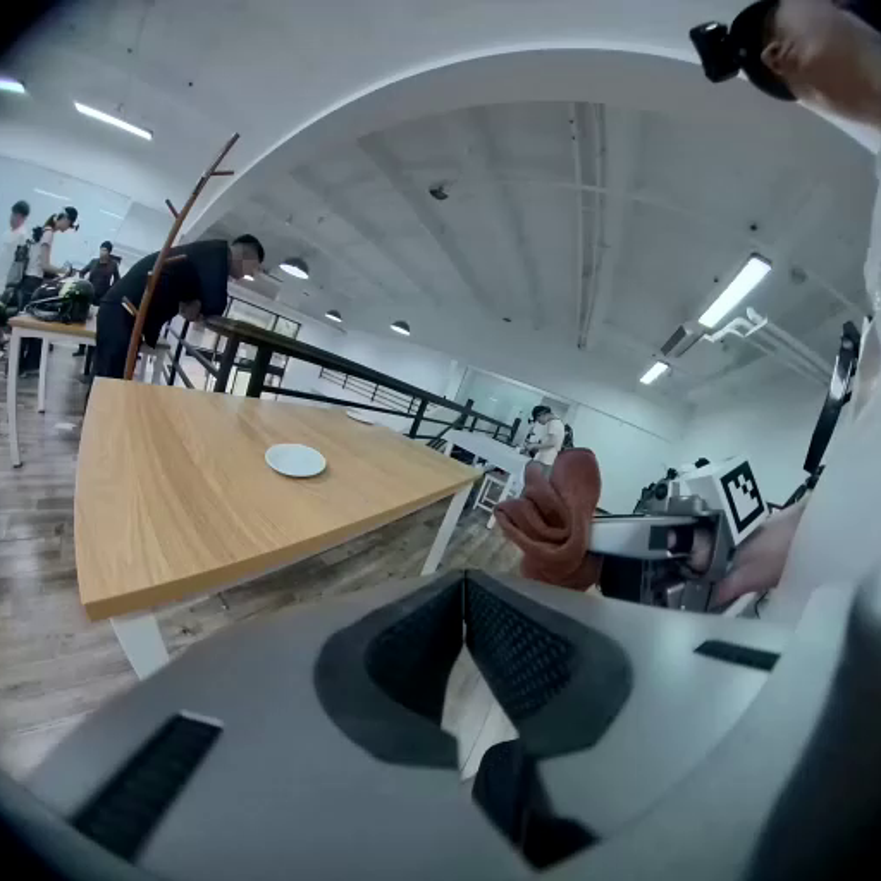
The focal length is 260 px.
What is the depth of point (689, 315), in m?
2.822
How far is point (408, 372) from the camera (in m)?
6.326
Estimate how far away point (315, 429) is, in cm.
80.3
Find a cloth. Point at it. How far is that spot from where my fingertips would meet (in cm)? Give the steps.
Where the fingertips would meet: pixel (476, 560), depth ≈ 11.0 cm
Cloth: pixel (558, 511), depth ≈ 17.8 cm
Ahead = object depth − fingertip depth = 17.8 − 11.0 = 6.8 cm
Right of the fingertips ≈ 6.5 cm
Down from the fingertips ≈ -0.2 cm
Straight-line distance = √(ahead² + right² + down²) = √(6.8² + 6.5² + (-0.2)²) = 9.4 cm
